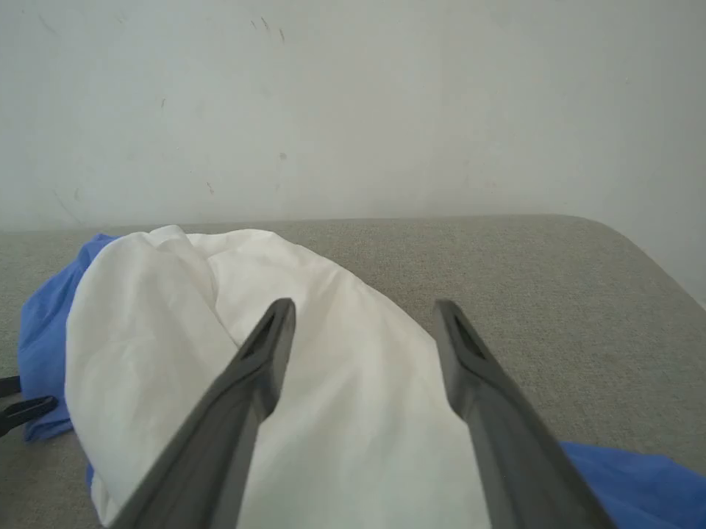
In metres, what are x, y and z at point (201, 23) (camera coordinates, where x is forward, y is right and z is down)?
(0.438, -0.185, -0.293)

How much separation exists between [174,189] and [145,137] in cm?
8.4

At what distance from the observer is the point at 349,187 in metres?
0.558

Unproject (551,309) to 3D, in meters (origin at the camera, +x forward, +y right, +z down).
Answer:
(0.300, 0.166, 0.038)

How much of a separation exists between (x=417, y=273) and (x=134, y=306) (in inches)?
8.99

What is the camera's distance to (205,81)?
47.8cm

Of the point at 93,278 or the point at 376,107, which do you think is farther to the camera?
the point at 376,107

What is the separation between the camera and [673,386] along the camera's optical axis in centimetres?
24.0

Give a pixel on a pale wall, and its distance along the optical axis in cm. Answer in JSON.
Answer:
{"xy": [367, 109], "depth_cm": 48.6}

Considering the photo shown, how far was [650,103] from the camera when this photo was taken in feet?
1.481

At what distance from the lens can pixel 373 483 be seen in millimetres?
183

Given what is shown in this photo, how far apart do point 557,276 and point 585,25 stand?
1.024 ft

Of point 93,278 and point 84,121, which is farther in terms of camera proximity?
point 84,121

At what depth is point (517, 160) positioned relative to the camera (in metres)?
0.513

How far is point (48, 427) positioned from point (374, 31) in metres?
0.485

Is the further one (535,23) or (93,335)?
(535,23)

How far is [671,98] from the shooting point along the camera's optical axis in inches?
17.49

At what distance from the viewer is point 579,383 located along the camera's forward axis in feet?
0.789
